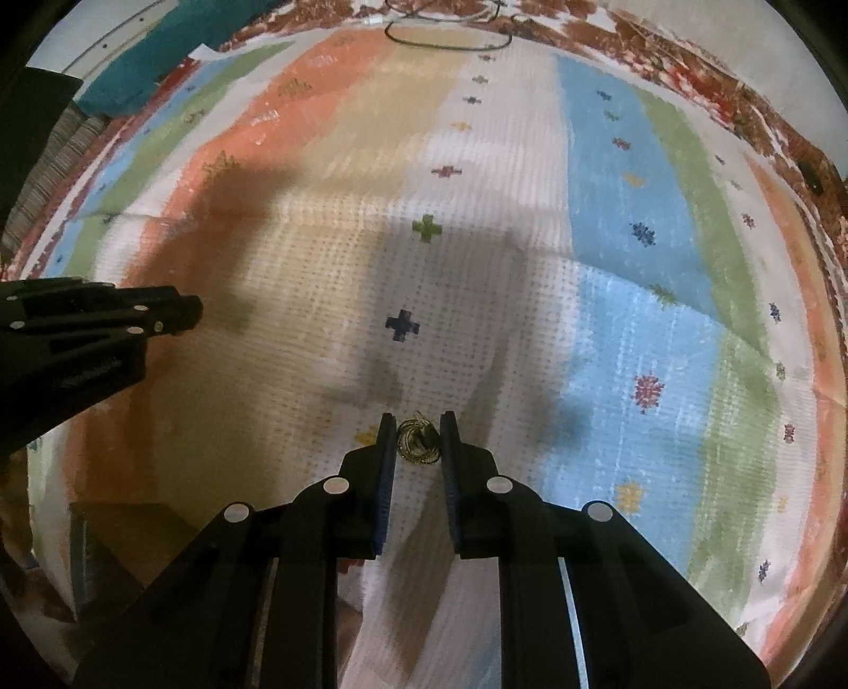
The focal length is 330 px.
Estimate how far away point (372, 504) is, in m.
0.075
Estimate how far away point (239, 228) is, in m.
0.179
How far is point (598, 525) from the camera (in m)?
0.061
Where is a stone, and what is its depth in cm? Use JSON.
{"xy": [418, 438], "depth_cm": 14.0}
